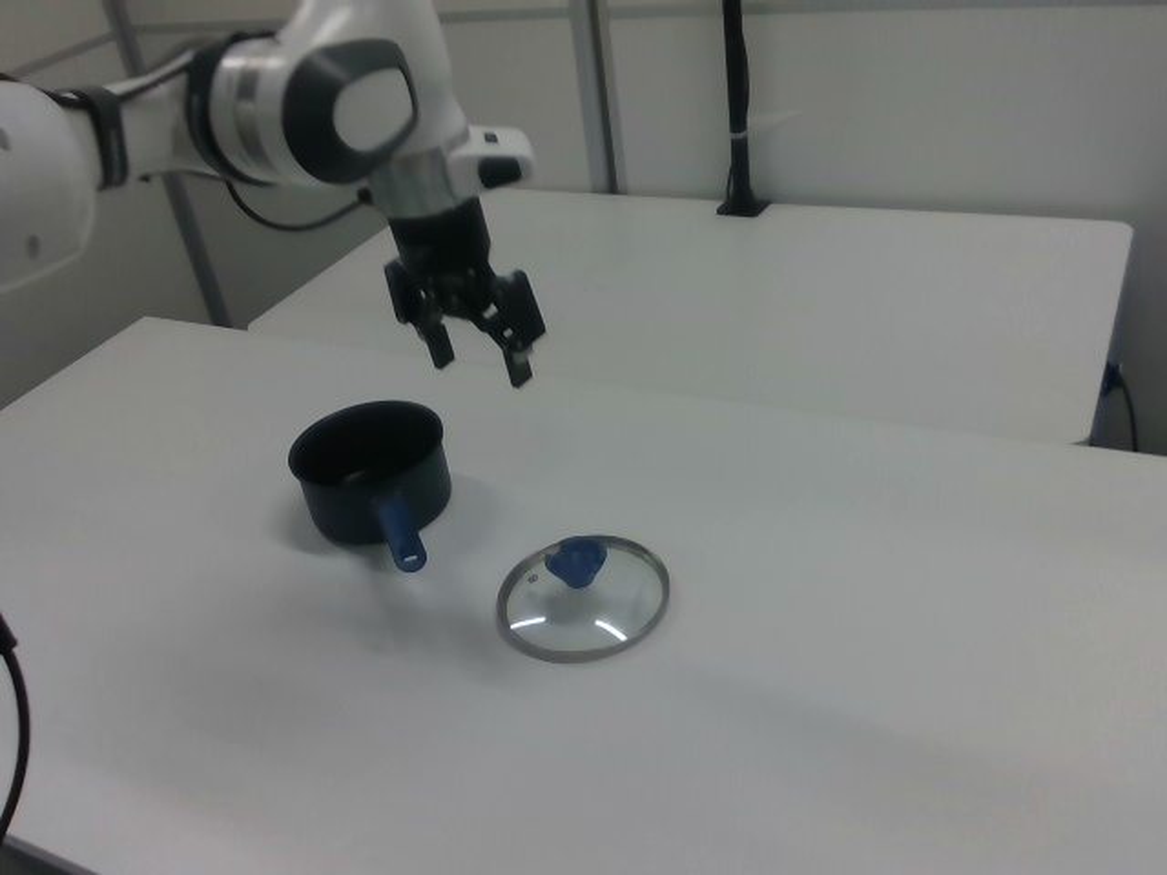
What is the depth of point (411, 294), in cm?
96.7
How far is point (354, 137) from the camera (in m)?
0.74
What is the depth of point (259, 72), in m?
0.73
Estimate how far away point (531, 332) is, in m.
0.90
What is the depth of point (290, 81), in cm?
71.3
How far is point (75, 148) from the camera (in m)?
0.59
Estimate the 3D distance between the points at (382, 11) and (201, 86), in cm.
13.4
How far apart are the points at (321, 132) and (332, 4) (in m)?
0.10
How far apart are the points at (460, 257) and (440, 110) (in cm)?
11.5
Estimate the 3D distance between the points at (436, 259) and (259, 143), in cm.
17.6
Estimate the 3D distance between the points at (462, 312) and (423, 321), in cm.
5.4
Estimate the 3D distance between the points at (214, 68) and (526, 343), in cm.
30.5
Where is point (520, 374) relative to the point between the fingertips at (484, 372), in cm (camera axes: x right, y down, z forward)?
3.4, 0.4, -4.1
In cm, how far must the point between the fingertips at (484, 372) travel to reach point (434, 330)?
5.8
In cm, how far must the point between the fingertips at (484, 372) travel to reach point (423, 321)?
6.8
